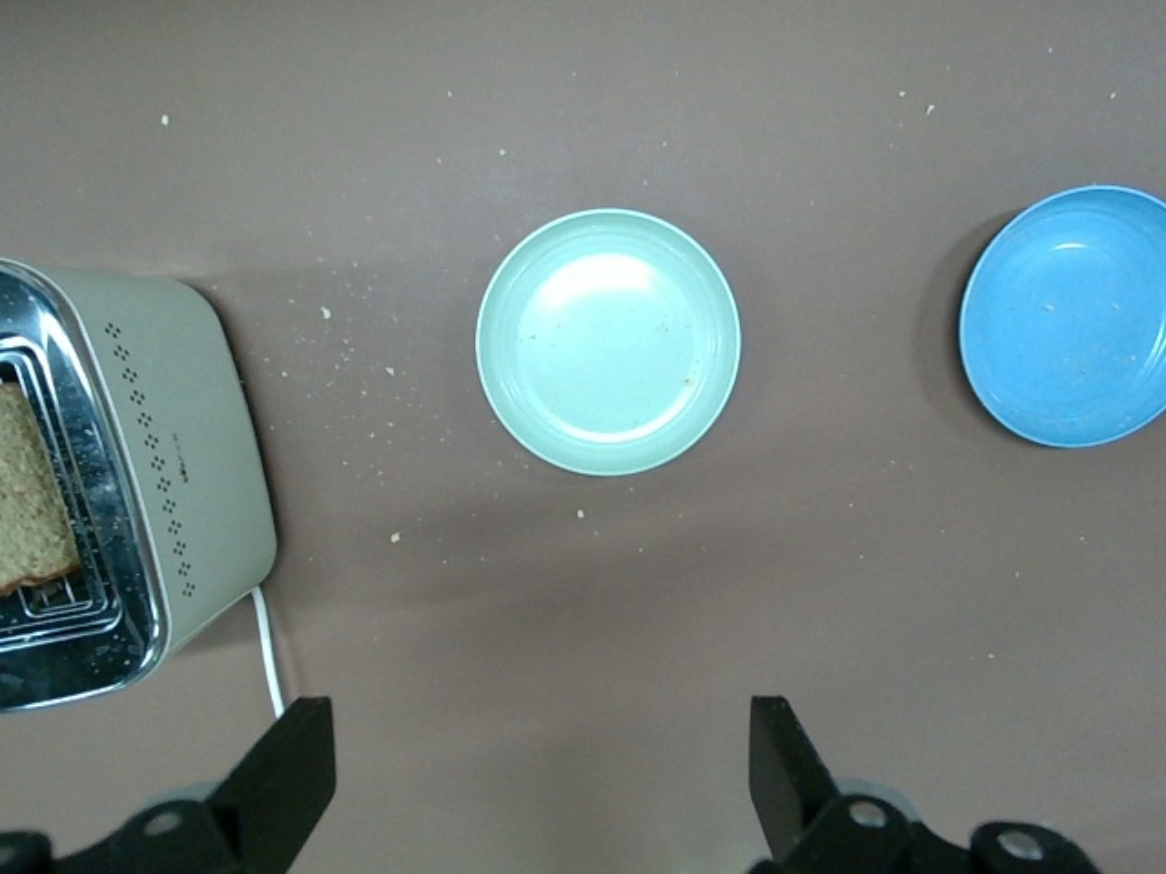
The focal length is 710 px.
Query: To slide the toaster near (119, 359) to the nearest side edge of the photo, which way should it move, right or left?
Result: left
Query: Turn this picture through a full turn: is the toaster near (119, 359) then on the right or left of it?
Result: left
